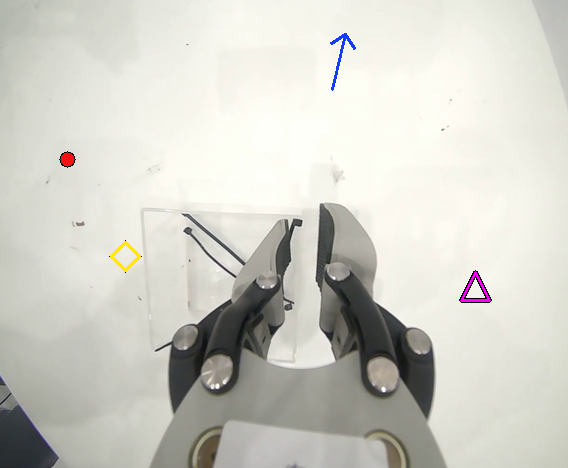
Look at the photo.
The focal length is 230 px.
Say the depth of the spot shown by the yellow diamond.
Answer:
The depth is 18 centimetres.
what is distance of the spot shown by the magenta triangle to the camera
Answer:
That's 16 centimetres.
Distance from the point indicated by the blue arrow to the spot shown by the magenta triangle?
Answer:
20 centimetres
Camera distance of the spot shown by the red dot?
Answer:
Roughly 16 centimetres.
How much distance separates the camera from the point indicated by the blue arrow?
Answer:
Estimated at 13 centimetres.
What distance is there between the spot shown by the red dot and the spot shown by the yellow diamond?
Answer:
~9 centimetres
